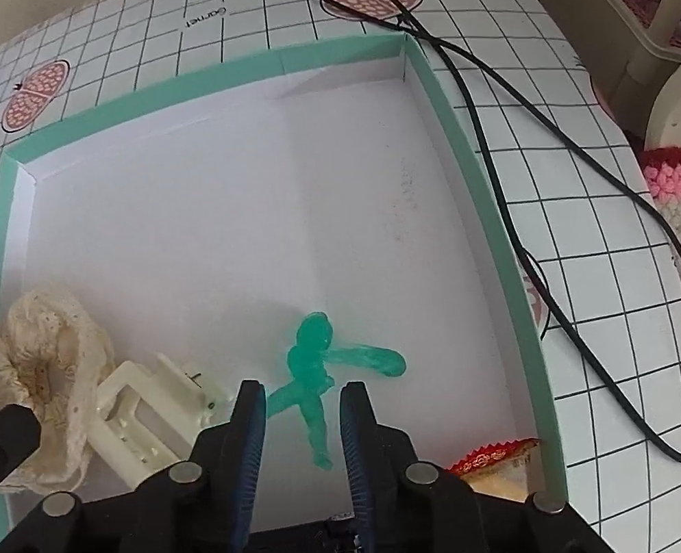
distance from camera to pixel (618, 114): 28 cm.
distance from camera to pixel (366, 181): 19 cm.
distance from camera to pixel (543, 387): 13 cm.
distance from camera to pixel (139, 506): 6 cm.
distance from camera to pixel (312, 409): 15 cm.
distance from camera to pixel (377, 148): 19 cm.
